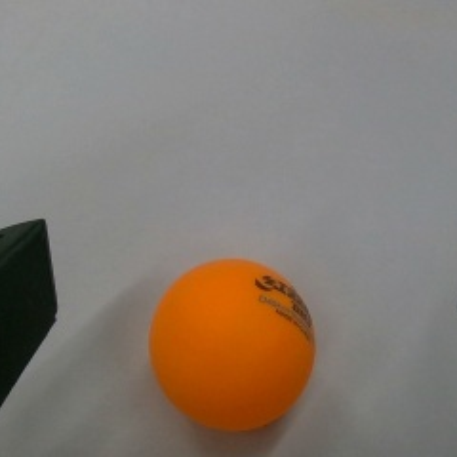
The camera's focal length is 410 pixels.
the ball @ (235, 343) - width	38 mm
